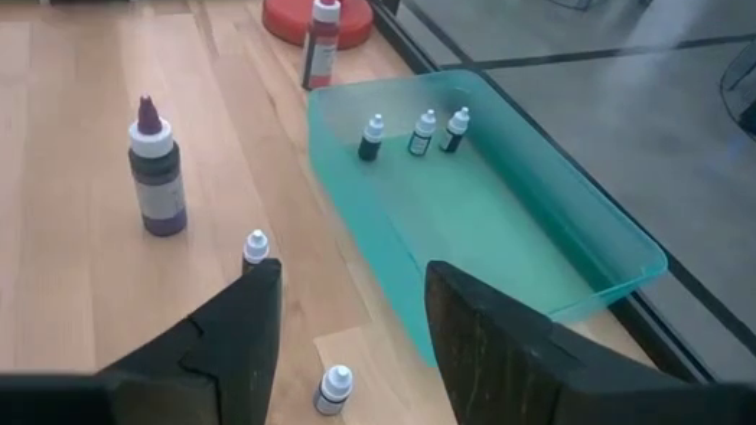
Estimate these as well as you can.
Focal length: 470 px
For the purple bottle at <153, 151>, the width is 3.2 cm.
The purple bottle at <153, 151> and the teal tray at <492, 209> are 30.3 cm apart.
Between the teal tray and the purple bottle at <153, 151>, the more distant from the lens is the teal tray.
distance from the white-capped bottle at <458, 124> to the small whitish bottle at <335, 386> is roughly 29.3 cm
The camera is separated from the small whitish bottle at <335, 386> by 27.5 cm.
